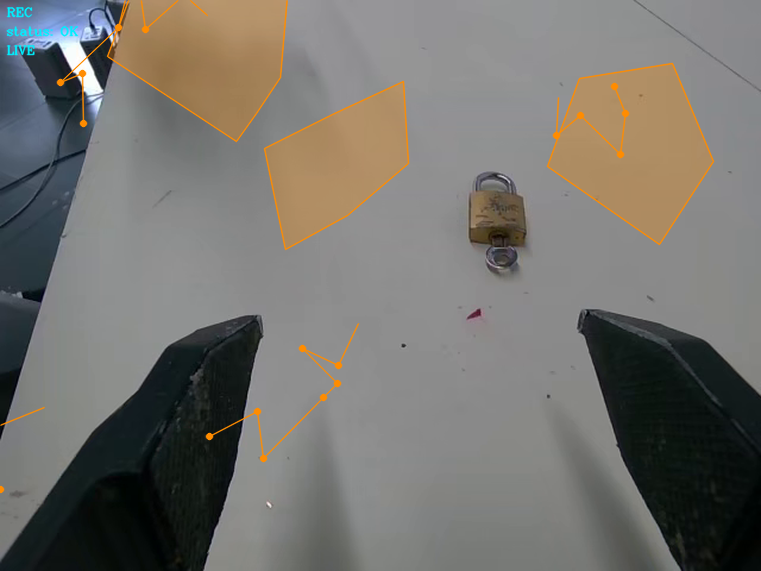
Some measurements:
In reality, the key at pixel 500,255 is 1.2 cm wide.
